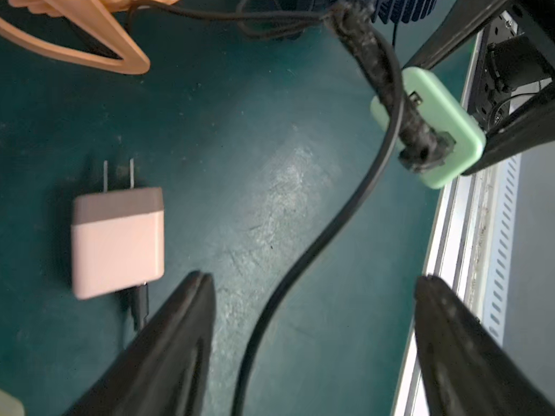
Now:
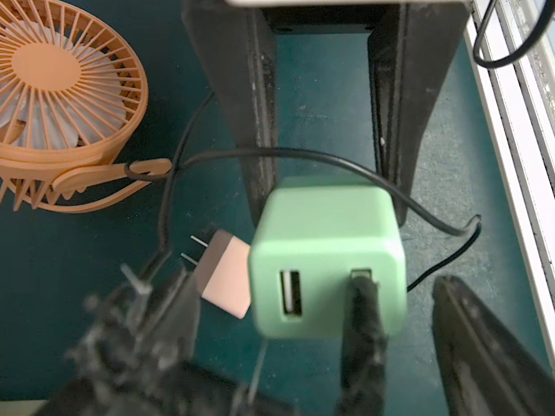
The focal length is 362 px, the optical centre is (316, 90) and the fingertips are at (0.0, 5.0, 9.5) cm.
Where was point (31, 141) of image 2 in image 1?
out of view
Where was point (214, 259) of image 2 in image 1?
[116, 211]
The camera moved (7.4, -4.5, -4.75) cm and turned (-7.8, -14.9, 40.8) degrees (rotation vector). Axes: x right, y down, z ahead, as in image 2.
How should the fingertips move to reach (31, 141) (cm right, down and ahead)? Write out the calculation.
Match in image 1: out of view, so can't triangulate
Depth ≈ 20.0 cm
Right of the camera = (x − centre x) × depth ÷ focal length = (31 − 316) × 20.0 ÷ 362 = -15.7 cm
Down from the camera = (y − centre y) × depth ÷ focal length = (141 − 90) × 20.0 ÷ 362 = 2.8 cm
From the fingertips = (right, down, depth) − fingertips = (-15.7, 2.8, 20.0) − (0.0, 5.0, 9.5) = (-15.7, -2.2, 10.5) cm
If I closed now, would that point be between the fingertips? no
